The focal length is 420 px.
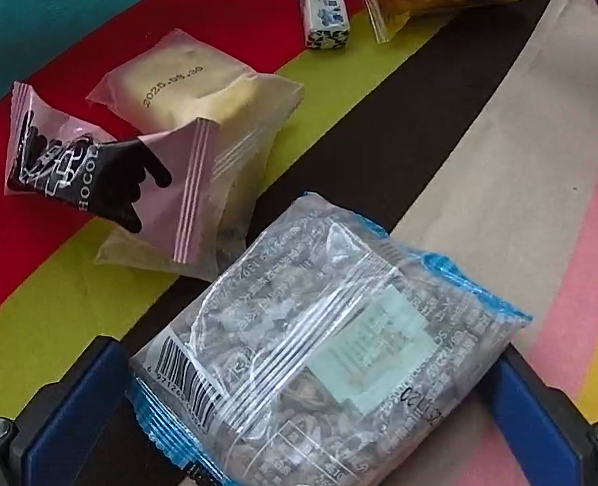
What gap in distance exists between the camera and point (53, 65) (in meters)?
0.13

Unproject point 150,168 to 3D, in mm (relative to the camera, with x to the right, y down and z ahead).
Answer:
(-39, -19, 104)

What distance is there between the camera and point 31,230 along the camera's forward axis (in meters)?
0.13

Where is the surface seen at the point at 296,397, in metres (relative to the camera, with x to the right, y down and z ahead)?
(-0.001, 0.035, 0.091)

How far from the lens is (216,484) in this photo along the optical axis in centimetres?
9.3

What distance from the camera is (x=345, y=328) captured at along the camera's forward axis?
0.314 feet

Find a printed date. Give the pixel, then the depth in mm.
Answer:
(173,85), 124 mm

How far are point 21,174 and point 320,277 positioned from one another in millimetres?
94

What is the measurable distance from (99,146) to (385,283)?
8.3 cm

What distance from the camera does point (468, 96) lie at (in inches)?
6.65

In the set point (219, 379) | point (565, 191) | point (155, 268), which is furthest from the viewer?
point (565, 191)

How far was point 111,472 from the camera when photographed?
0.10 meters

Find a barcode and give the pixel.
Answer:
[187,381]

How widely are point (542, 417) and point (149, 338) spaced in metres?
0.11

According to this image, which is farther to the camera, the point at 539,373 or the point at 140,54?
the point at 140,54

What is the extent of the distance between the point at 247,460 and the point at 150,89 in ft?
0.38

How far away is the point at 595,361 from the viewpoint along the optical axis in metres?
0.11

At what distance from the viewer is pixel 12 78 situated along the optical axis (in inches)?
4.89

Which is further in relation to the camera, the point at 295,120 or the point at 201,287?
the point at 295,120
